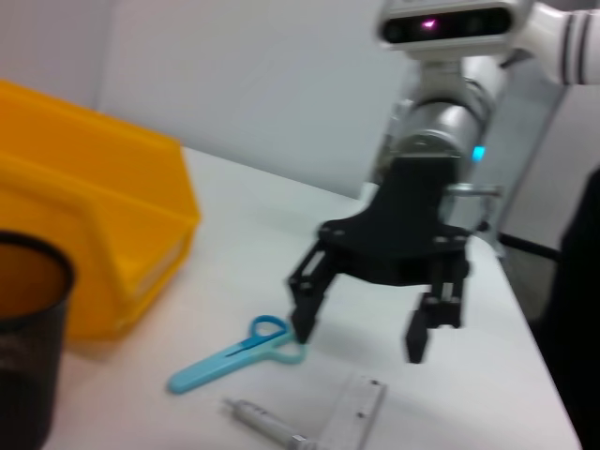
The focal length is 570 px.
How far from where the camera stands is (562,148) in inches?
107.33

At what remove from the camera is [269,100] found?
79.0 centimetres

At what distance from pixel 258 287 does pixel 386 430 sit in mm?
182

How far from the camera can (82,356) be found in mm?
395

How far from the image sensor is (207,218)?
24.91 inches

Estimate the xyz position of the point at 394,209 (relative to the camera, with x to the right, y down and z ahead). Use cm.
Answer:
(6.6, -1.2, 37.5)

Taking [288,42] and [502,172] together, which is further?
[502,172]

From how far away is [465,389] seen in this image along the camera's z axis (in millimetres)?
484

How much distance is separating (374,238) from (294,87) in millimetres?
465

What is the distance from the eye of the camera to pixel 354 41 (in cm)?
74.7

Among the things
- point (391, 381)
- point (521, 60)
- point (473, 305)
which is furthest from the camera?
point (521, 60)

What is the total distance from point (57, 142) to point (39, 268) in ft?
0.63

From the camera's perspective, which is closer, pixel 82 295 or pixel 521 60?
pixel 82 295

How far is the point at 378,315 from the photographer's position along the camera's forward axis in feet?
1.81

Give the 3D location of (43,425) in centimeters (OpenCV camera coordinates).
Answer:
(-13.7, 10.9, 31.7)

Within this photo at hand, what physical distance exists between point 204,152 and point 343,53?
24.1cm

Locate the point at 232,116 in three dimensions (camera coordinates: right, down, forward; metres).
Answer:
(-0.087, -0.156, 0.806)

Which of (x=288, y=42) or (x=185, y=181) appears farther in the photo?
(x=288, y=42)

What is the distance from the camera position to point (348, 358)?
477 mm

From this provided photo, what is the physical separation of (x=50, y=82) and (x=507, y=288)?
0.59 meters

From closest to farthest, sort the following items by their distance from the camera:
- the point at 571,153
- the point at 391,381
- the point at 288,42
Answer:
the point at 391,381, the point at 288,42, the point at 571,153

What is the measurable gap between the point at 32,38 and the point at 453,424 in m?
0.55

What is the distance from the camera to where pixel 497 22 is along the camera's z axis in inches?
12.97
